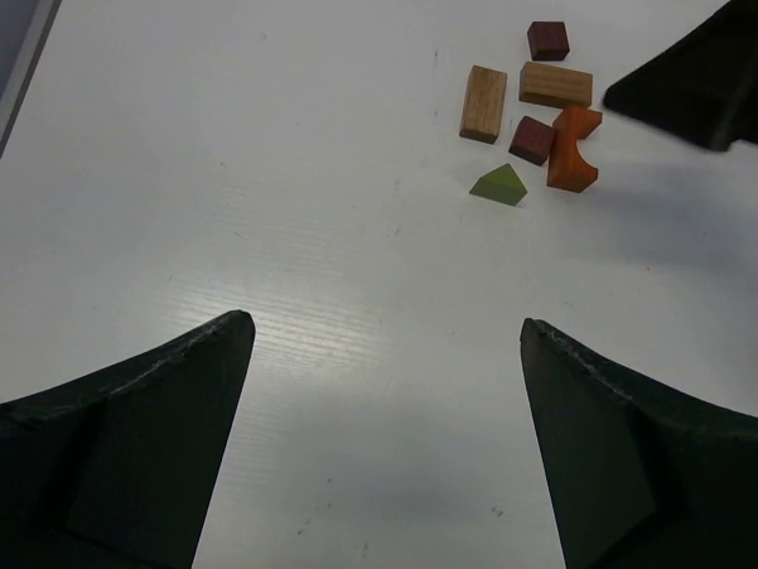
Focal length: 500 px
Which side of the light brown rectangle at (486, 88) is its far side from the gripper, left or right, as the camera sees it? right
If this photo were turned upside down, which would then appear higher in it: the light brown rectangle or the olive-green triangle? the olive-green triangle
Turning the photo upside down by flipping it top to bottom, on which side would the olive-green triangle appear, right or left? right
